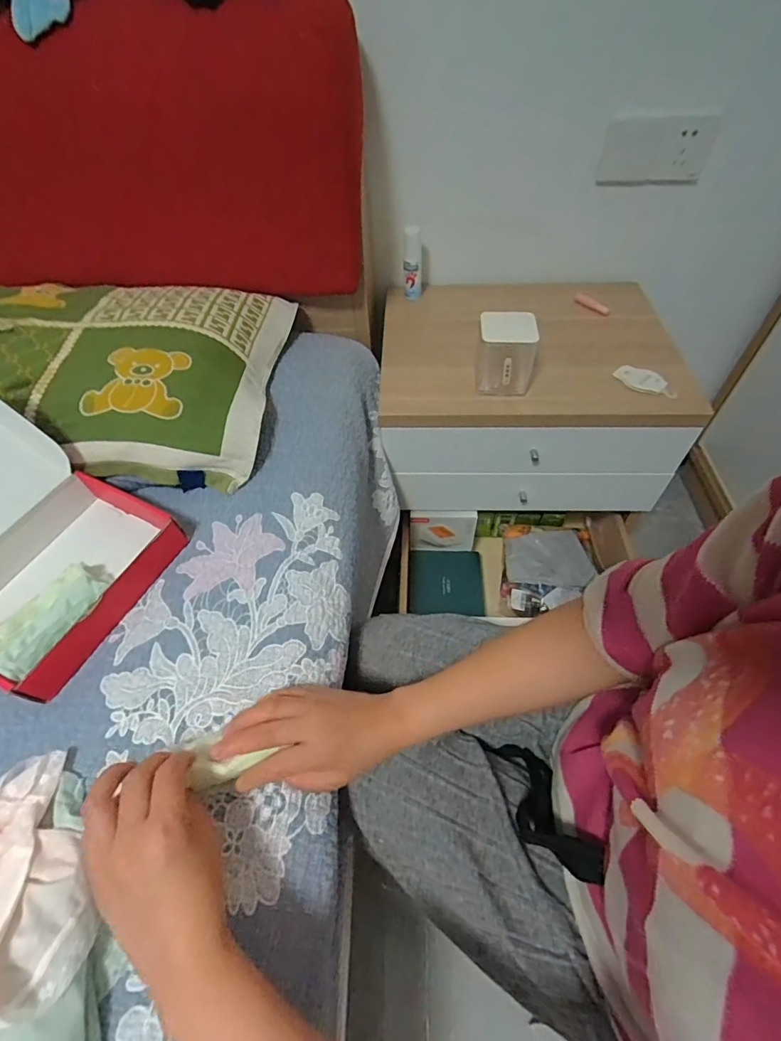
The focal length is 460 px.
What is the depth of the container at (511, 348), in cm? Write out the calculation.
Opposite edges: (508, 311), (508, 396)
Physical span ≈ 12.6 cm
Span in the image = 396 − 311 = 85 px
Depth = focal length × physical span ÷ span in the image = 460 × 12.6 ÷ 85 = 68.2 cm
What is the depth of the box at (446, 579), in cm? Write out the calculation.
Opposite edges: (408, 583), (483, 583)
Physical span ≈ 14.8 cm
Span in the image = 483 − 408 = 75 px
Depth = focal length × physical span ÷ span in the image = 460 × 14.8 ÷ 75 = 90.8 cm
